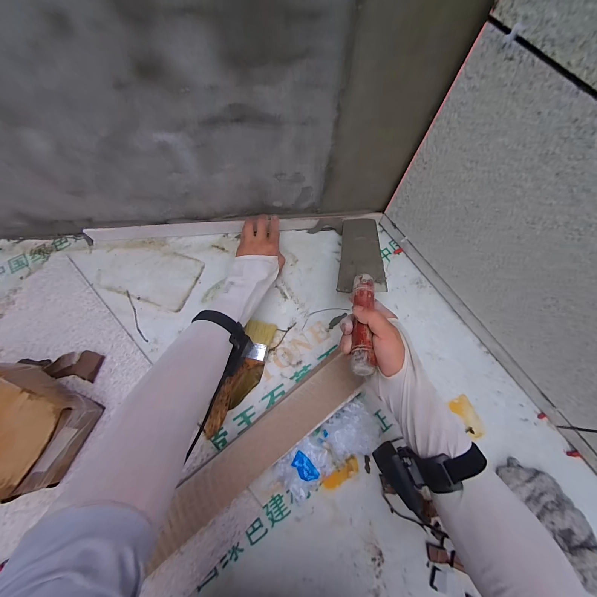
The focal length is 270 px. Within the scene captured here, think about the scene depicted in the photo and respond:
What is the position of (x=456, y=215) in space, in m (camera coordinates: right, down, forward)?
(0.240, -0.127, 0.405)

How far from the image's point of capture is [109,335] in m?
0.495

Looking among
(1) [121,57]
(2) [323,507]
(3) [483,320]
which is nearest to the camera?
(1) [121,57]

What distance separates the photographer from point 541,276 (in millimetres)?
347

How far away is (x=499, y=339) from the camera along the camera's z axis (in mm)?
461

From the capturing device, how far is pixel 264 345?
475 mm

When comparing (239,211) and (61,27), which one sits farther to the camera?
(239,211)

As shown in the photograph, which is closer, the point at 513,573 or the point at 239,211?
the point at 513,573

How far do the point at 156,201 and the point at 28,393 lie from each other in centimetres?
35.6

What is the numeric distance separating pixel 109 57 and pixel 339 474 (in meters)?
0.608

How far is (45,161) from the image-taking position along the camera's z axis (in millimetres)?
413

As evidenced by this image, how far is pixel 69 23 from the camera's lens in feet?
0.821

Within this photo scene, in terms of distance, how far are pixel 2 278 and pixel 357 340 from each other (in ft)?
2.423

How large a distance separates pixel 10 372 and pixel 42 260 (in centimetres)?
28.0

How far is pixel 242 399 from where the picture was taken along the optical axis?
460 millimetres

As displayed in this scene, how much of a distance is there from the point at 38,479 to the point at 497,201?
719 millimetres

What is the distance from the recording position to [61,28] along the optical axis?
254 mm

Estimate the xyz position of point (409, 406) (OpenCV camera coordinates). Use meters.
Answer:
(0.129, 0.125, 0.310)

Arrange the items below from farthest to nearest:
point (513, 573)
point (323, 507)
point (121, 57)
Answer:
1. point (323, 507)
2. point (121, 57)
3. point (513, 573)

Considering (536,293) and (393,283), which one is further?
(393,283)

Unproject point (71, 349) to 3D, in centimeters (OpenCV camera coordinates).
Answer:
(-41.3, 9.2, 48.4)

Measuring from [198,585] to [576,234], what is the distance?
0.654 meters

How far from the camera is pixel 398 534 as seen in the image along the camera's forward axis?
400 millimetres
